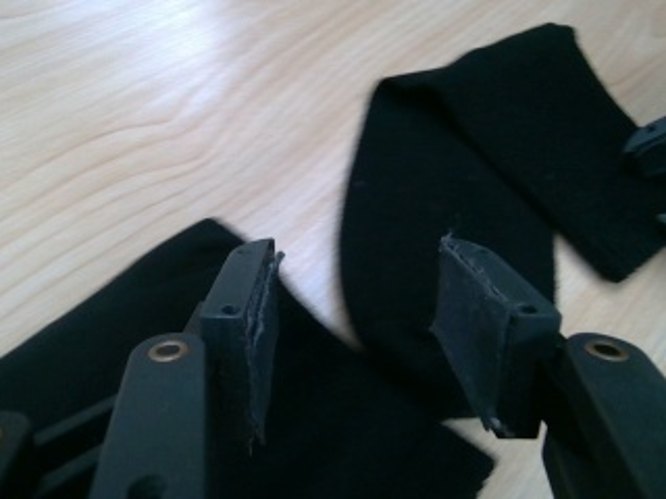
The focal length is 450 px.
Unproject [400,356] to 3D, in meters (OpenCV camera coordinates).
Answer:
(0.019, 0.031, 0.130)

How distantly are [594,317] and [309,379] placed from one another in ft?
0.343

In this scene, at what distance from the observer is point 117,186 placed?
0.550ft

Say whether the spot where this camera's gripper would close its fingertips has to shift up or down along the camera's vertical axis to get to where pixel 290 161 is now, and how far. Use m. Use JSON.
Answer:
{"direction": "up", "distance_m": 0.043}

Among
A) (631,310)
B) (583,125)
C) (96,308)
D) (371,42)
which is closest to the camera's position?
(96,308)

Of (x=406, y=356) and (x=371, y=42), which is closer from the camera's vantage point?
(x=406, y=356)

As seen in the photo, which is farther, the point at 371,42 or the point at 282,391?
the point at 371,42

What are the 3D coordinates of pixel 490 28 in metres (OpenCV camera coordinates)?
(0.082, -0.116, 0.240)

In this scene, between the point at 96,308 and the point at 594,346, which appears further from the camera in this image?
the point at 96,308

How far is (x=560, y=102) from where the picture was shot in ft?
0.682

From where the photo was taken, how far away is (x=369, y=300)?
15.0 centimetres

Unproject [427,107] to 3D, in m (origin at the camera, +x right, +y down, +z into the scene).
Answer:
(0.042, -0.063, 0.202)

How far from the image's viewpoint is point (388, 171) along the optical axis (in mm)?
182

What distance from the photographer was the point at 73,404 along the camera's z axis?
0.344ft

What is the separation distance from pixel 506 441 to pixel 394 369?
0.037m

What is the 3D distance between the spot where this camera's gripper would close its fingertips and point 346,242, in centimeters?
5.2

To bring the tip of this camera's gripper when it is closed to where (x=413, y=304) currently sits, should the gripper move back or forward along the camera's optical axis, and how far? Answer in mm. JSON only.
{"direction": "forward", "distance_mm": 37}

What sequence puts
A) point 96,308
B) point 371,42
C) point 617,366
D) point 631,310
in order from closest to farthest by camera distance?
point 617,366, point 96,308, point 631,310, point 371,42

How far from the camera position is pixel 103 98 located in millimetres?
189

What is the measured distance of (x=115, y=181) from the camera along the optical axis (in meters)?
0.169

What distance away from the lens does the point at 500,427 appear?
74 millimetres

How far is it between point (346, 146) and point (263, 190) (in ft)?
0.135

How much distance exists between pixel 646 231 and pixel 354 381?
13.3 centimetres

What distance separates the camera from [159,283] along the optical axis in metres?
0.131

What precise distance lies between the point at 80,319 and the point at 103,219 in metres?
0.050

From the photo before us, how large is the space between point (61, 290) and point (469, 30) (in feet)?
0.737

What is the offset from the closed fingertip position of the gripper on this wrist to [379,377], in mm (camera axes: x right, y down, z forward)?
(9, 28, 12)
